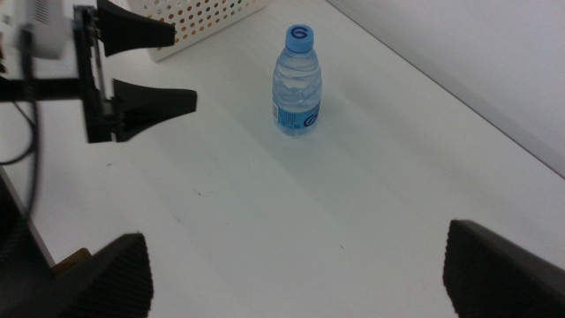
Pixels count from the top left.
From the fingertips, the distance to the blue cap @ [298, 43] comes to 36.9 cm.
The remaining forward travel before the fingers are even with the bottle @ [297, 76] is 39.1 cm.
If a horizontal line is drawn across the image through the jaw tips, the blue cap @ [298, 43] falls above it.
